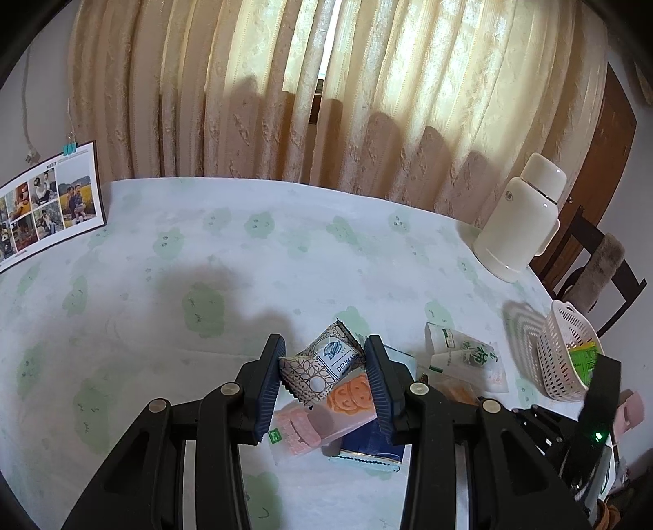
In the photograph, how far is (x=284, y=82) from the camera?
577mm

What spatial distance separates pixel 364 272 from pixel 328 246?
0.204 feet

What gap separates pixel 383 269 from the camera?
0.333m

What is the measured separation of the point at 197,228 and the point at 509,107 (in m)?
1.132

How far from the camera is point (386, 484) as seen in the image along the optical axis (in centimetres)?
14.4

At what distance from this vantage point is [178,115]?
0.593 metres

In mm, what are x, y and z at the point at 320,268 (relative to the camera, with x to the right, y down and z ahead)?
(-6, -10, 308)

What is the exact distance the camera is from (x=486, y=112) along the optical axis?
0.669 meters

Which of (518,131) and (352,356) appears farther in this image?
(518,131)

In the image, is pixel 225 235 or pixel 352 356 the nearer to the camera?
pixel 352 356

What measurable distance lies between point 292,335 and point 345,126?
2.209ft

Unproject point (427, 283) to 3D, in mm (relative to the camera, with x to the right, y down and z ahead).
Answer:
(144, 9, 332)

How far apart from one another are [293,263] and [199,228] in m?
0.147

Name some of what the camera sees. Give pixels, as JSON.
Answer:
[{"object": "photo calendar", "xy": [49, 204]}]

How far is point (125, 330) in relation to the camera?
7.37 inches

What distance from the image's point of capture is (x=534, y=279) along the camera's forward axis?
0.435 meters

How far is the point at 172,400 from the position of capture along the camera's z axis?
0.160 m

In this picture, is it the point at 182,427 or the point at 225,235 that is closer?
the point at 182,427
